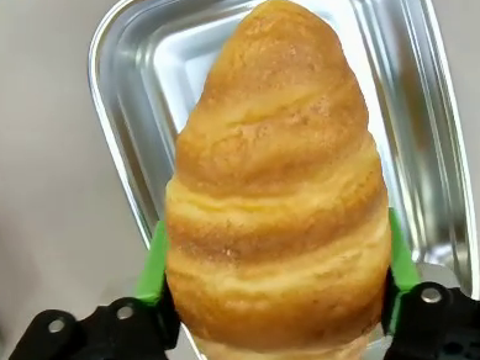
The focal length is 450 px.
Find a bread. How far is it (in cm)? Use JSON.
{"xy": [280, 253], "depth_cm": 9.9}
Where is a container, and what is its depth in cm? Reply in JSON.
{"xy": [159, 38], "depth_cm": 19.6}
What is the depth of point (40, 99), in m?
0.206
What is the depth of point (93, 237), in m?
0.219
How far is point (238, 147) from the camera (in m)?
0.099
